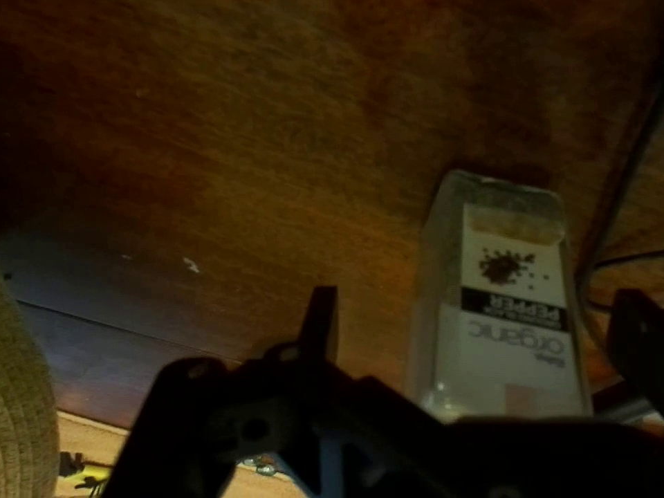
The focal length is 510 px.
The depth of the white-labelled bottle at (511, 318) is 134 millimetres.
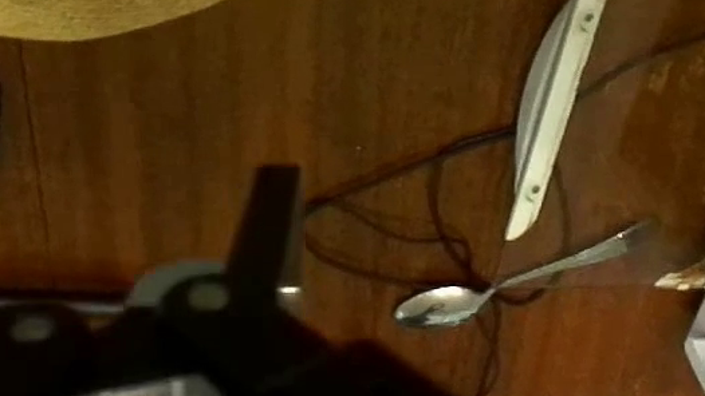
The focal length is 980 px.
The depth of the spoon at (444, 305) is 706 millimetres.
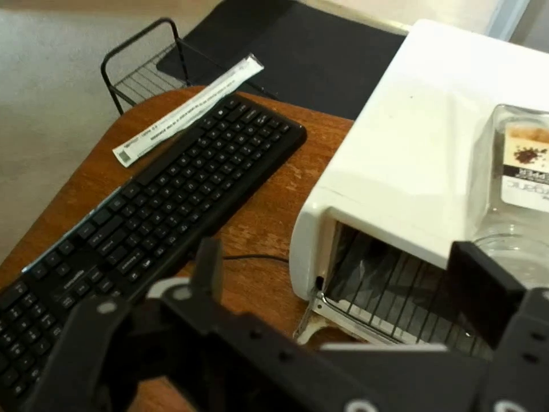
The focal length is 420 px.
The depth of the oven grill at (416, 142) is 311 millimetres.
